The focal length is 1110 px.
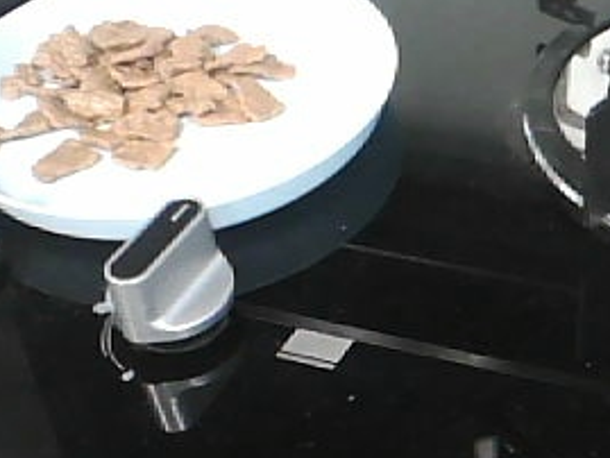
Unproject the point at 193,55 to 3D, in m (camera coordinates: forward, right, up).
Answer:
(0.484, -0.046, 0.073)

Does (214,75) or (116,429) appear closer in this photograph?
(116,429)

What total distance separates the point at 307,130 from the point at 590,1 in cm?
16.9

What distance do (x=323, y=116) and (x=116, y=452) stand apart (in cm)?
16.9

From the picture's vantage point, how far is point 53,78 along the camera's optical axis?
19.38 inches

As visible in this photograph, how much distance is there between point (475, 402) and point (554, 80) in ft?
0.552

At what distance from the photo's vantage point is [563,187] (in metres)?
0.411

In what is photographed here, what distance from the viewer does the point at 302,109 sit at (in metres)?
0.465

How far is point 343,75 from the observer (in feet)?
1.549

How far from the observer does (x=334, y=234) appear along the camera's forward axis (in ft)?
1.354

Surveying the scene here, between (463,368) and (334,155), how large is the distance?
3.93 inches

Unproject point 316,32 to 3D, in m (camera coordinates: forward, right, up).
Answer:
(0.500, 0.005, 0.087)

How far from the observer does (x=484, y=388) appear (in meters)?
0.348

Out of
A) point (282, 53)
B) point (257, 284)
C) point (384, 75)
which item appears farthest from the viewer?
point (282, 53)

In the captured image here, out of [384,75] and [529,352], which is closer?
[529,352]

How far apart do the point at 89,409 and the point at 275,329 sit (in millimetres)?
64

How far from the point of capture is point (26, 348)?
390 mm

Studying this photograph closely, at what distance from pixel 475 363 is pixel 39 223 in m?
0.167

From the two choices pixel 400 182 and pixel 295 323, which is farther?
pixel 400 182

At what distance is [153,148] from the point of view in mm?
452

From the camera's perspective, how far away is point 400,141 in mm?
452

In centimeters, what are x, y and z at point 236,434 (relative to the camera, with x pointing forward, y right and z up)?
(34.9, -2.1, -6.3)

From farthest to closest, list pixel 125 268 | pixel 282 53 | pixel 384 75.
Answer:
pixel 282 53, pixel 384 75, pixel 125 268
